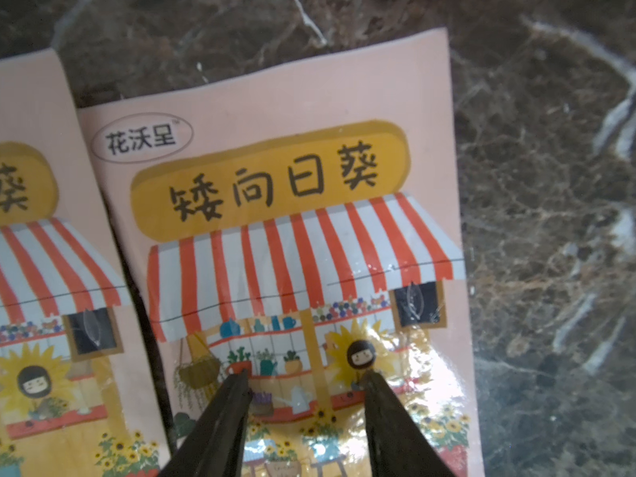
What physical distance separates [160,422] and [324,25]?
13.8cm

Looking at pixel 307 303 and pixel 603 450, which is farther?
pixel 603 450

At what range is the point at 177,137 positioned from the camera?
8.4cm

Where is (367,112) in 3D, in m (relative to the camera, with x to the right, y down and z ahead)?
(0.016, -0.038, 0.088)

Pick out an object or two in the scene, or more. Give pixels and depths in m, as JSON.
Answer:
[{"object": "inner pink packet", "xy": [7, 268], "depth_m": 0.080}, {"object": "outer pink packet", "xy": [296, 231], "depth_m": 0.090}]

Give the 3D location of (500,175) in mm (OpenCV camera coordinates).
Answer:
(62, -20, 95)

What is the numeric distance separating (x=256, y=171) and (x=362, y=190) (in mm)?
36

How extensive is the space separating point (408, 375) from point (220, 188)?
0.090 metres

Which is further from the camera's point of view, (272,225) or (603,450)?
(603,450)

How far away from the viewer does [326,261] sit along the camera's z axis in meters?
0.091

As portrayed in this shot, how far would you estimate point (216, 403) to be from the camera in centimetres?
7.7

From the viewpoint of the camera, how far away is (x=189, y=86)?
8.3cm

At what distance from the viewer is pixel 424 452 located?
63 mm

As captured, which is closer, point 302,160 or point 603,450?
point 302,160

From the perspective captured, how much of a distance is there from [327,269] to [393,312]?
2.8 cm

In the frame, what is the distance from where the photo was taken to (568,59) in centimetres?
9.3

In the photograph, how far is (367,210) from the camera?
3.60 inches

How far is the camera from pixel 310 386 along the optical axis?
9.5 centimetres
